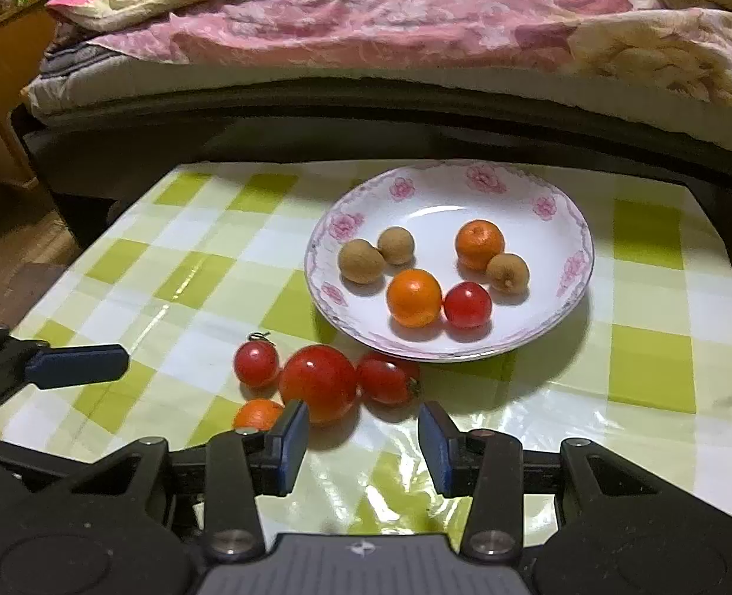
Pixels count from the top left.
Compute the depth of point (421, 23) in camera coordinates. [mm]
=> Looks like 274 millimeters.
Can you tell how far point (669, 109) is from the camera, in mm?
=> I'd say 230 millimeters.
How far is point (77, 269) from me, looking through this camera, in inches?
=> About 14.9 inches from the camera.
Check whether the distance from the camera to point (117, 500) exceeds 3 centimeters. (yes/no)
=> Yes
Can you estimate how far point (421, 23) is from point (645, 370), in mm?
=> 273 millimeters
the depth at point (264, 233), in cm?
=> Its depth is about 35.8 centimeters.
